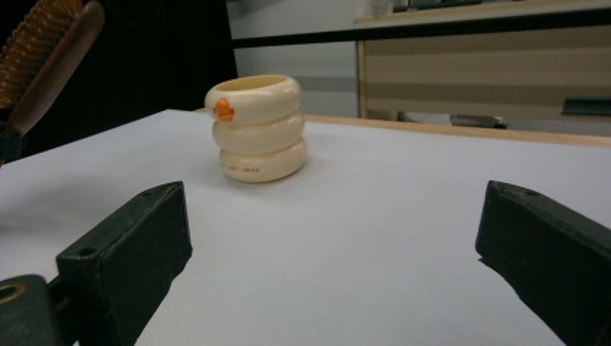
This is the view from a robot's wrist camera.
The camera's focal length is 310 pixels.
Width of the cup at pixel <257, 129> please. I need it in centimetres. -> ~9.8 cm
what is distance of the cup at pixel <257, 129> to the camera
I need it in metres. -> ~0.313 m
